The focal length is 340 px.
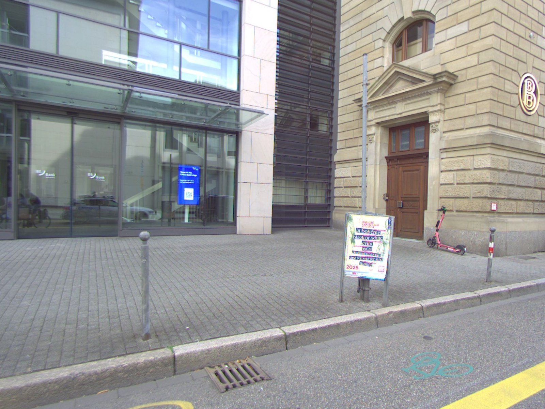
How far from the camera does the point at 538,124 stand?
10.6 meters

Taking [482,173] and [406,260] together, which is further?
[482,173]

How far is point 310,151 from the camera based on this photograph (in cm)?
1383

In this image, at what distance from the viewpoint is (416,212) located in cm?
1145

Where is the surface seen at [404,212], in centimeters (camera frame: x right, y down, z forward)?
(475, 29, 1189)

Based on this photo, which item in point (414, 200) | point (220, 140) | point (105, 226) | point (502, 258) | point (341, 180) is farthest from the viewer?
point (220, 140)

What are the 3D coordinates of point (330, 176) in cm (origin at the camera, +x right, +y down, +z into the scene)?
(246, -112, 1412)

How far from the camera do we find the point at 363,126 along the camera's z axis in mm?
4940

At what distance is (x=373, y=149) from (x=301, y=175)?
3.00m

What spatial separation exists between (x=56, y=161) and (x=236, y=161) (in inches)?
747

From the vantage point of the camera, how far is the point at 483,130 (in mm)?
9108

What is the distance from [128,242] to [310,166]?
25.6 ft

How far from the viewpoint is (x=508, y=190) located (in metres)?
9.59

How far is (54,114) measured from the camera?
9.27 meters

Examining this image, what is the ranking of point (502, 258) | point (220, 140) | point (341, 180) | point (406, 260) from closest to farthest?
point (406, 260) < point (502, 258) < point (341, 180) < point (220, 140)

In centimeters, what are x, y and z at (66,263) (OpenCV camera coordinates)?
(-362, 101, 606)

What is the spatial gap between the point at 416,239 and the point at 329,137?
221 inches

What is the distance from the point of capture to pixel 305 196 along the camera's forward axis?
1389 cm

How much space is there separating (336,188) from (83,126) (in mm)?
20028

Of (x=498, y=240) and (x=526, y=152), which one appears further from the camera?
(x=526, y=152)

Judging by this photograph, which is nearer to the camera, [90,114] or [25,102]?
[25,102]

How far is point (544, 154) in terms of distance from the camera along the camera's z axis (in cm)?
1059

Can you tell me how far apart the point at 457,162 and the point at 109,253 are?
9476mm
